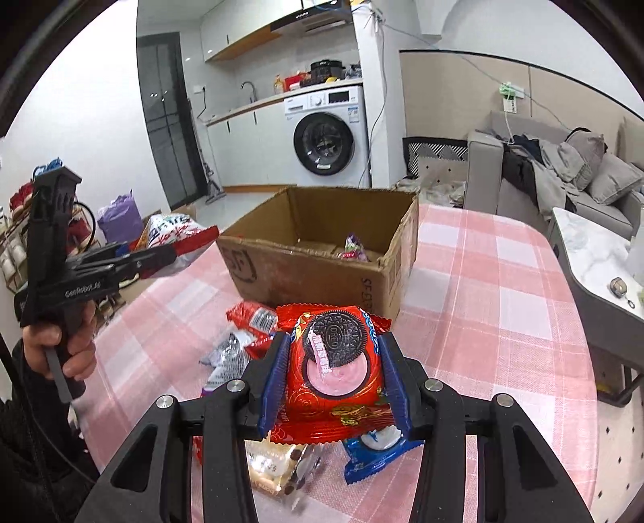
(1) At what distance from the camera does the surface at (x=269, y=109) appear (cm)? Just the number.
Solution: 174.9
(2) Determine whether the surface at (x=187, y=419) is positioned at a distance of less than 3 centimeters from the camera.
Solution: no
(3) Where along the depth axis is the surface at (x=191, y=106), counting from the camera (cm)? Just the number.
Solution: 191.0
